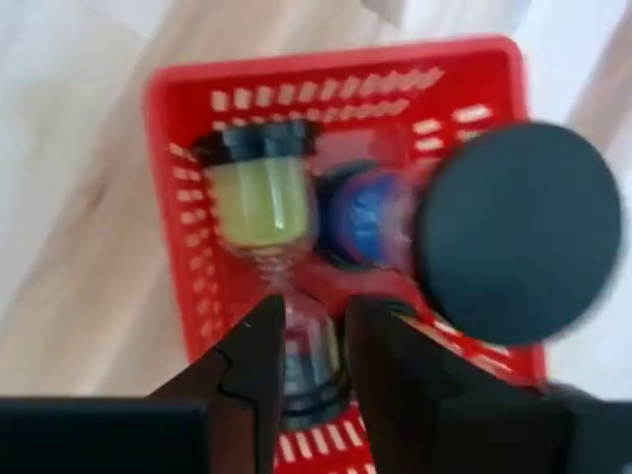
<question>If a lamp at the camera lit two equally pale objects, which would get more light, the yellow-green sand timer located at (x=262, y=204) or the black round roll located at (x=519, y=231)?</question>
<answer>The black round roll.</answer>
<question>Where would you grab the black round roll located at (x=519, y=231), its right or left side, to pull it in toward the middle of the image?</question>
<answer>Left.</answer>
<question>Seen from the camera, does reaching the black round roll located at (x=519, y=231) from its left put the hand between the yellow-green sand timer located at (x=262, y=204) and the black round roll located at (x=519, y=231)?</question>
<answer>Yes.</answer>
